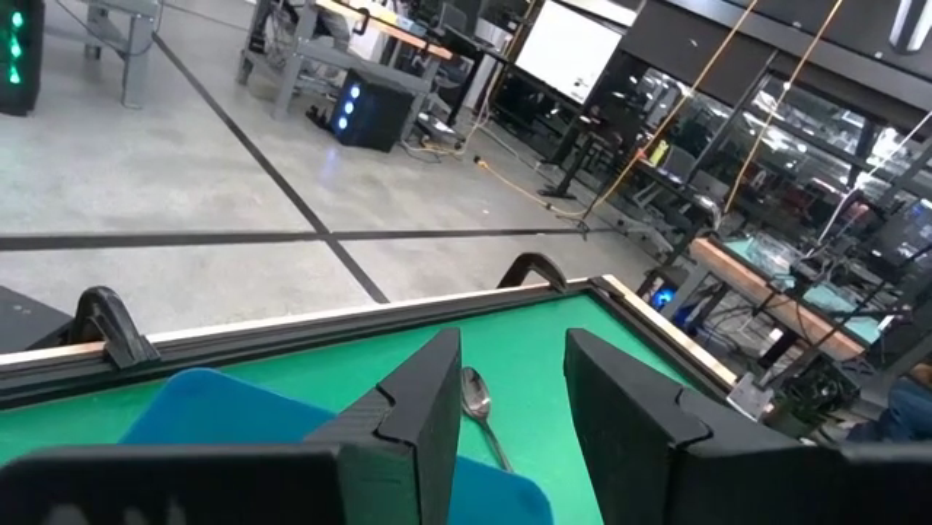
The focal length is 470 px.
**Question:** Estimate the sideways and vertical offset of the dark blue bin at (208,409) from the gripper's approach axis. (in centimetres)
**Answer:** 17.0 cm to the left; 12.2 cm down

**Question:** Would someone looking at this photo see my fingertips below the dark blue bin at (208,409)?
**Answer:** no

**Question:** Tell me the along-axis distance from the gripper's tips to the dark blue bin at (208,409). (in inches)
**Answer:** 5.5 in

